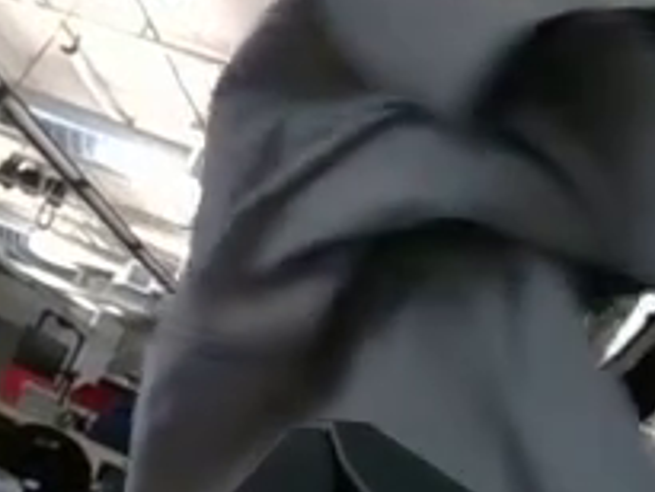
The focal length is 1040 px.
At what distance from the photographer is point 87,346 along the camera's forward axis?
5.442 meters

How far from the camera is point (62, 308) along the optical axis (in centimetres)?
551.9

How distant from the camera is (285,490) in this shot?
0.279 ft

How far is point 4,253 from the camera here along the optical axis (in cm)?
555.3
